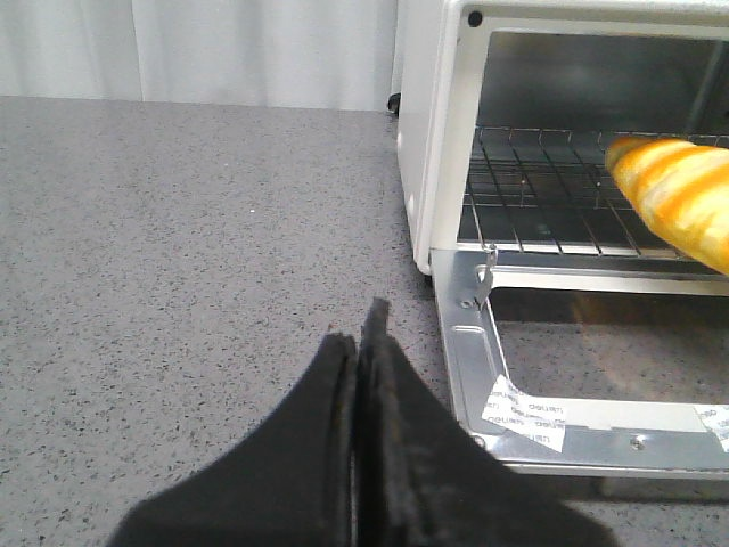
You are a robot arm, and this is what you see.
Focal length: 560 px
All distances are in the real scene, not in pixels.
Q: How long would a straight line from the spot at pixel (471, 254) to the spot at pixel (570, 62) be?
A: 27.5 cm.
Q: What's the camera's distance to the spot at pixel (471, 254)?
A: 37.6 cm.
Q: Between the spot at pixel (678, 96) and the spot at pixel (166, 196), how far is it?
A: 49.6 cm.
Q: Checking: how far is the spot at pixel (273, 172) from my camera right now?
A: 56.4 cm.
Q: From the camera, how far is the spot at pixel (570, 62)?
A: 54.0 cm.
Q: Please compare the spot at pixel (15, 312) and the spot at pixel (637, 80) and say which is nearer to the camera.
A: The spot at pixel (15, 312).
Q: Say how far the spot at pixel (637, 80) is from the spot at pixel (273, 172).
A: 36.5 cm.
